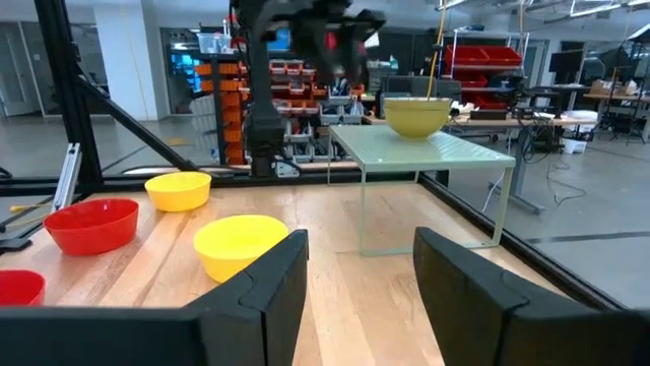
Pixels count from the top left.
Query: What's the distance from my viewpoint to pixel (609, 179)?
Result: 3.57 meters.
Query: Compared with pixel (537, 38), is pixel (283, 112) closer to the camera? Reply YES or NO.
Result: YES.
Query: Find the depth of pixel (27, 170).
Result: 2.95 meters.
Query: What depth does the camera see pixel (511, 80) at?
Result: 3.42 meters.
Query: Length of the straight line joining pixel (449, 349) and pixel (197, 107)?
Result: 2.86 meters.
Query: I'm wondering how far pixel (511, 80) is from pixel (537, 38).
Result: 1.57 meters.
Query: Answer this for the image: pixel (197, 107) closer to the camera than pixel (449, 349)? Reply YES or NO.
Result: NO.
